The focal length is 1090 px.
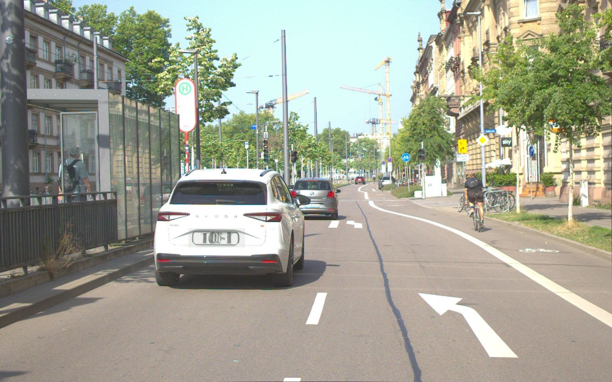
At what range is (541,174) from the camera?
59273 millimetres

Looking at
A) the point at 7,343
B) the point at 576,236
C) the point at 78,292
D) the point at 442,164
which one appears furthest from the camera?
the point at 442,164

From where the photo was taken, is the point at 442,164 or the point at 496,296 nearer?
the point at 496,296

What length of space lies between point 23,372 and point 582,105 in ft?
70.6

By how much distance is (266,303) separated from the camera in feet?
42.5

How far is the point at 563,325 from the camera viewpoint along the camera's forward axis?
11.3 m

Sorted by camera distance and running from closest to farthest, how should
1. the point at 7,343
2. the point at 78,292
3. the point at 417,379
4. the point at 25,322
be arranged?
1. the point at 417,379
2. the point at 7,343
3. the point at 25,322
4. the point at 78,292

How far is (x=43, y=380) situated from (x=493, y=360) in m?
3.60

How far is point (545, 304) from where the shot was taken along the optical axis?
43.2 ft

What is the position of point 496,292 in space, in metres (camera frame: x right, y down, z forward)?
(2.56, 1.39, 14.50)

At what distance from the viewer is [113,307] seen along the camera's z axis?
41.3ft

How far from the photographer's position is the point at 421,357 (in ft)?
29.8

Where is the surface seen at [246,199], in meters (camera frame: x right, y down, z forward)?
(-0.71, 0.14, 13.44)

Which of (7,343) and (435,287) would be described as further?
(435,287)

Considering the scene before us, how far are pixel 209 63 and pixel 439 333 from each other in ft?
70.6

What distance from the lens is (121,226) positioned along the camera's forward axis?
1820cm

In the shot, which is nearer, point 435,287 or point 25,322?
point 25,322

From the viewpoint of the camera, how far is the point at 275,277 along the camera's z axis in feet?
43.7

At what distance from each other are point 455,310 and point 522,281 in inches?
153

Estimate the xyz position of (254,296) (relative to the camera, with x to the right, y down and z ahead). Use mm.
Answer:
(-616, 1356, 13637)

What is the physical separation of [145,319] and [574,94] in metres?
18.3

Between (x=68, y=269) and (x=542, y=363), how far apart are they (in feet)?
24.8

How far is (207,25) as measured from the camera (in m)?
31.5
